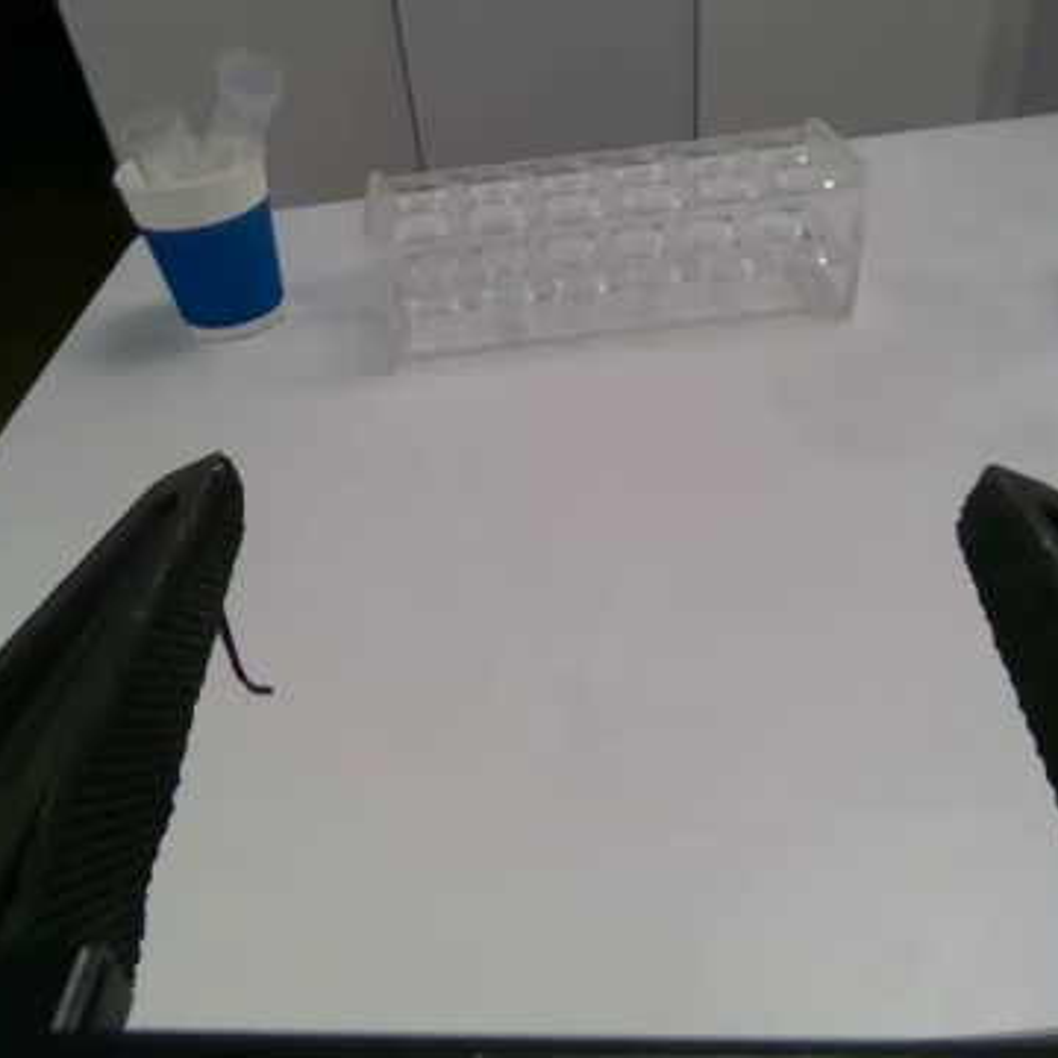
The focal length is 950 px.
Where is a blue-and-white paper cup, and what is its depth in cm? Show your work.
Position in the image: (207, 221)
Edge pixels: (191, 182), (215, 336)
Apparent size = √((215 - 191)² + (336 - 182)²) = 156 px
True size ≈ 8.4 cm
Distance = focal length · true size / apparent size = 950 · 8.4 / 156 = 51.2 cm
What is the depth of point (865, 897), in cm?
25.1
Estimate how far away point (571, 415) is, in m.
0.436
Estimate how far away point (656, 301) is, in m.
0.477
